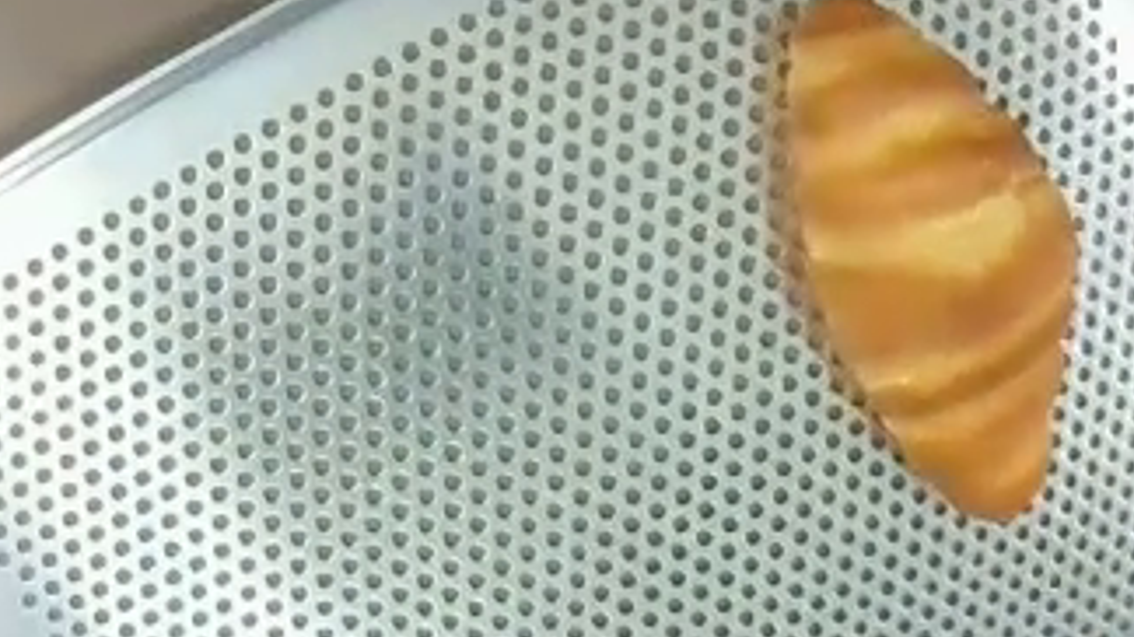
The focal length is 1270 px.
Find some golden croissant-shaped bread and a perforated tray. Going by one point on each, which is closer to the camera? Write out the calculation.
Golden croissant-shaped bread: pixel (929, 215), depth: about 29.0 cm
Perforated tray: pixel (362, 397), depth: about 32.8 cm
Compare the depths: 29.0 < 32.8
Closer to the camera: golden croissant-shaped bread
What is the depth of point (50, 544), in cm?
32.6
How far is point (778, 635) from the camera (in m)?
0.358
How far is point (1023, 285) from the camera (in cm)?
29.4
